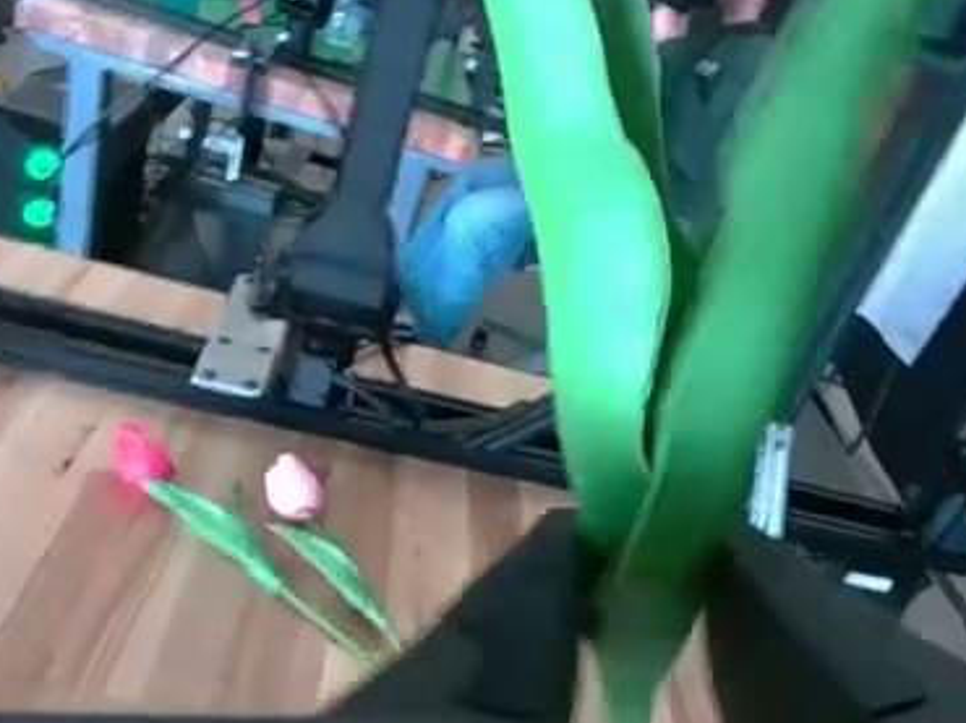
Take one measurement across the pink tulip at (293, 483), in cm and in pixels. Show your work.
True span: about 4.5 cm
Edge pixels: (293, 455), (293, 520)
Apparent span = 520 - 455 = 65 px
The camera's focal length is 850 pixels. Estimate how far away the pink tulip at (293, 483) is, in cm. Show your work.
Distance from the camera = focal length * true span / apparent span = 850 * 4.5 / 65 = 58.8 cm
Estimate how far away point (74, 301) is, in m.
0.660
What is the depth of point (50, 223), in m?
1.971
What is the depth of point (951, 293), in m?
2.624
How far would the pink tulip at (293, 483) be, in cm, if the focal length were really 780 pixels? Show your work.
Distance from the camera = focal length * true span / apparent span = 780 * 4.5 / 65 = 54.0 cm
